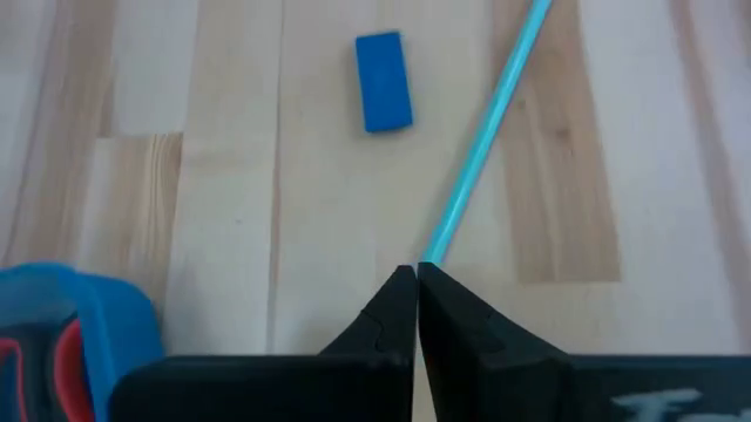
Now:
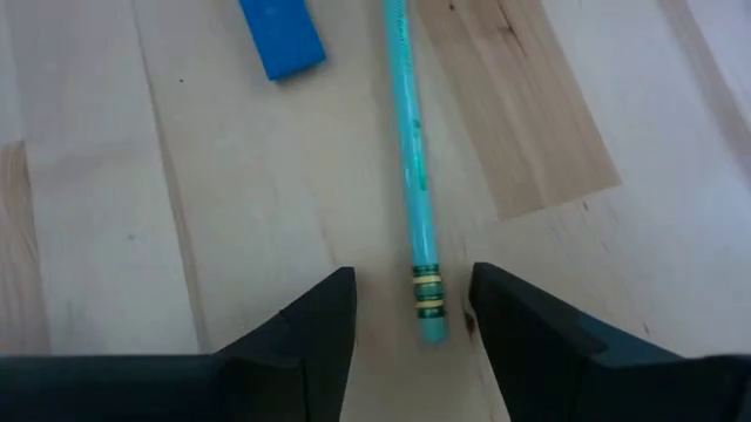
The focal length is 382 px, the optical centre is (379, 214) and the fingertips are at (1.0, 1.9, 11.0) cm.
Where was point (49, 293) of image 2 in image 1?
[175, 246]
